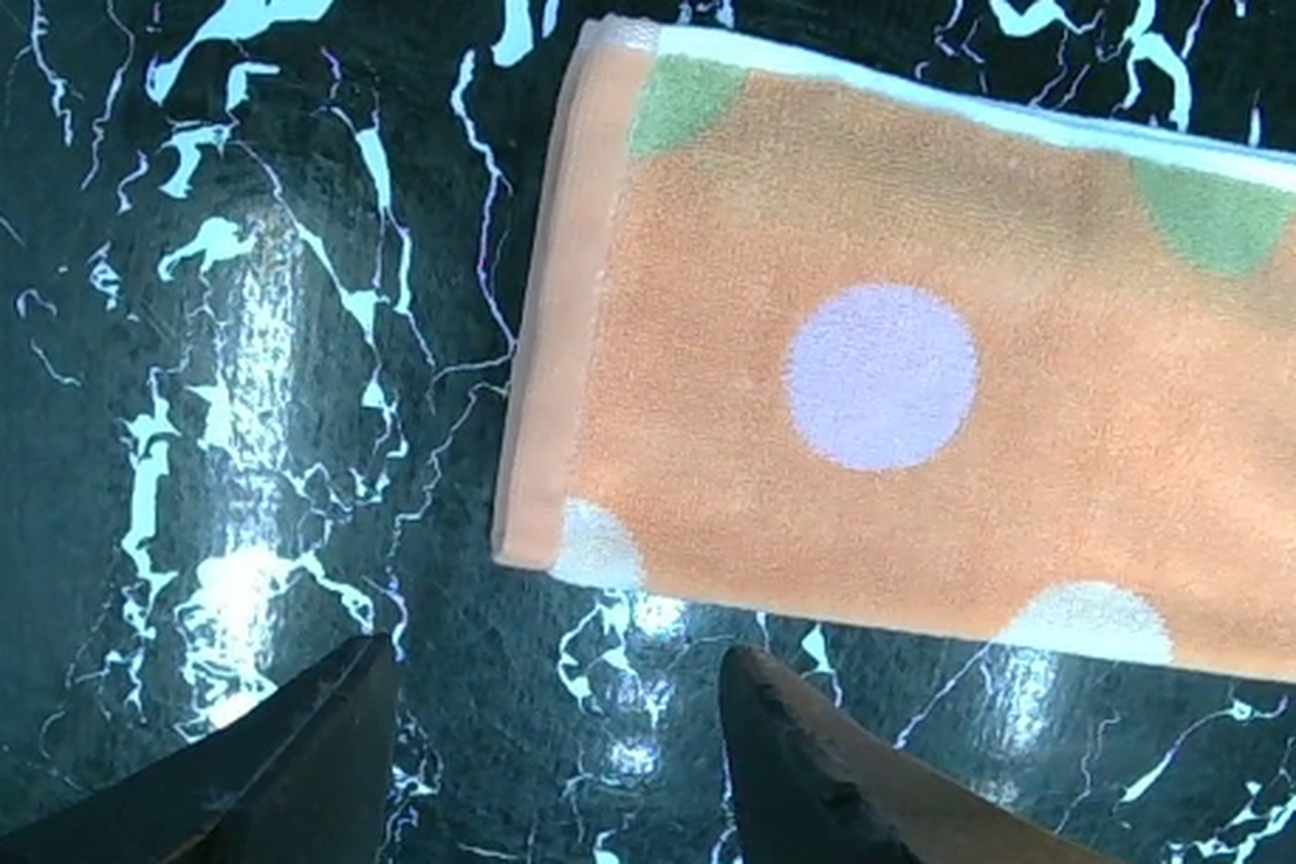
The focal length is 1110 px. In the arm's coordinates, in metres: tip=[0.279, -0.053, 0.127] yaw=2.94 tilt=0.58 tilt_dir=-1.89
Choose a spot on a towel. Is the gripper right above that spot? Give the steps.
Towel: at (885, 351)
Where the gripper would land: (525, 471)
Gap right in the picture ≈ 0.083 m
Gap up in the picture ≈ 0.028 m
Picture right, in the arm's axes = (cos(yaw), sin(yaw)) = (cos(2.94), sin(2.94)) = (-0.980, 0.200)
Picture up, in the arm's axes = (-sin(yaw), cos(yaw)) = (-0.200, -0.980)
Move = gap right × picture right + gap up × picture up = 0.083 × (-0.980, 0.200) + 0.028 × (-0.200, -0.980) = (-0.087, -0.011) m
New position = tip + move = (0.279, -0.053) + (-0.087, -0.011) = (0.192, -0.064) m
Length of the move = √((-0.087)² + (-0.011)²) = 0.088 m
Lined up (within 0.02 m)? 0.088 ≥ 0.02, so no
